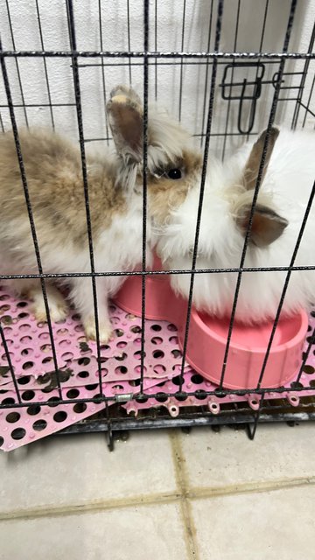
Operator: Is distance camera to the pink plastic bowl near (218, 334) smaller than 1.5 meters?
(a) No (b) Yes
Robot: (b) Yes
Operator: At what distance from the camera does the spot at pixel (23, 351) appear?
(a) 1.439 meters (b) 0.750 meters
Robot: (b) 0.750 meters
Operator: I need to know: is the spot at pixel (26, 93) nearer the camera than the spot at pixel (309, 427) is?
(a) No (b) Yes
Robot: (a) No
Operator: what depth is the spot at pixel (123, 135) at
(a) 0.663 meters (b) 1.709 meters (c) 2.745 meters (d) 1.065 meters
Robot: (a) 0.663 meters
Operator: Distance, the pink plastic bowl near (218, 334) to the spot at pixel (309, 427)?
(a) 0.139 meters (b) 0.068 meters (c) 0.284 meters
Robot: (a) 0.139 meters
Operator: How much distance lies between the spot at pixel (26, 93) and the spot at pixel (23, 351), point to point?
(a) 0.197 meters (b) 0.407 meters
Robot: (b) 0.407 meters
